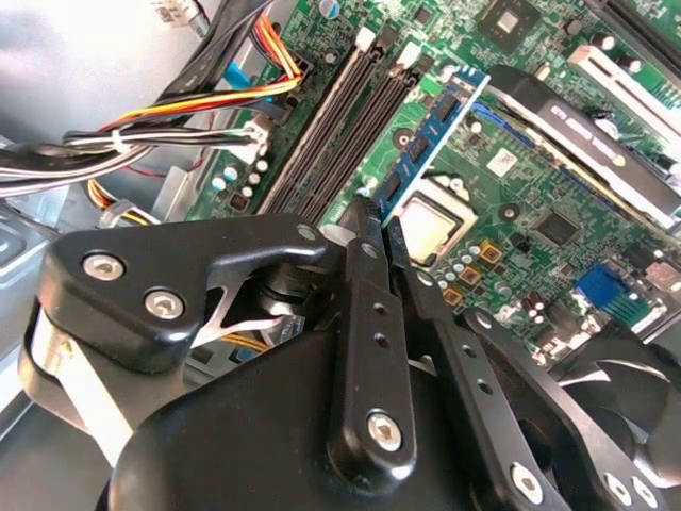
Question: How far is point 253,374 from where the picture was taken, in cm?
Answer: roughly 7.4 centimetres

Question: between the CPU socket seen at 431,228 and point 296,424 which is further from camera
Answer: the CPU socket seen at 431,228

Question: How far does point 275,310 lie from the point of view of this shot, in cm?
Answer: roughly 11.8 centimetres

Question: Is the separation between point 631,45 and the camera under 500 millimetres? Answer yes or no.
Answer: yes

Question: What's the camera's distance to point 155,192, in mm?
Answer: roughly 262 millimetres

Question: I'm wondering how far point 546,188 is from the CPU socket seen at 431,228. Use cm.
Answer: roughly 6.7 centimetres

